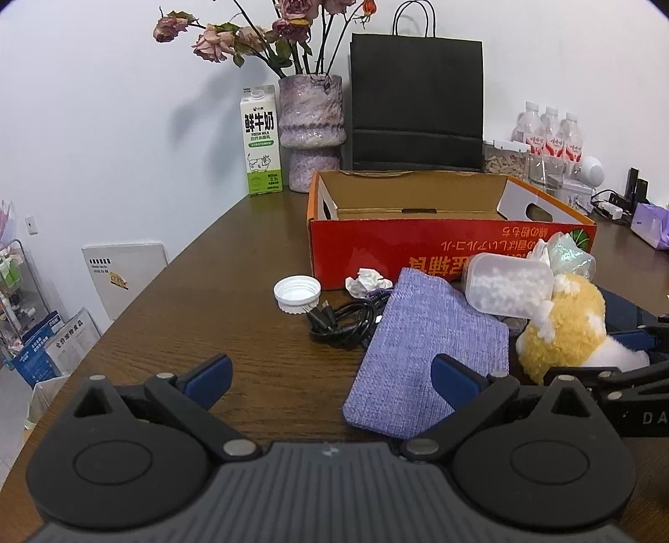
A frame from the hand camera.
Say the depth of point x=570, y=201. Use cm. 51.5 centimeters
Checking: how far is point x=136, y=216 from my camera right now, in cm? 81.2 centimeters
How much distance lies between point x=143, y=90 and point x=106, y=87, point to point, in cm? 16.1 centimeters
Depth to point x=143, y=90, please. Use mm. 615 millimeters
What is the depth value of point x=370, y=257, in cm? 27.5 centimeters
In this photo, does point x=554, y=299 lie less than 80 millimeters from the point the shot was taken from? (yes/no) no
